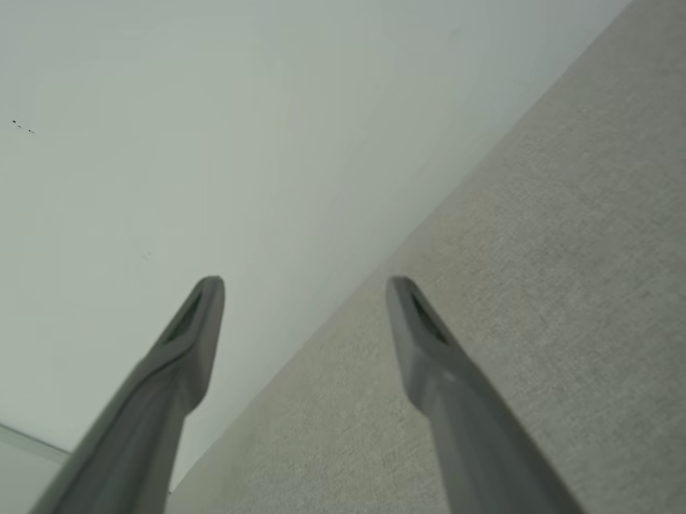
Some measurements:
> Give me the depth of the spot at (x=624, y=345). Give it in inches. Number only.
8.0
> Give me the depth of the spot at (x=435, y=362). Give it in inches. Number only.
3.2
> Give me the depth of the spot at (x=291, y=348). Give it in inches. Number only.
29.7
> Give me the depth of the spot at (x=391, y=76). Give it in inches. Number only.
21.8
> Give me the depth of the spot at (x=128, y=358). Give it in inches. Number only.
29.8
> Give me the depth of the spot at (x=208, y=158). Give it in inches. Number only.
23.3
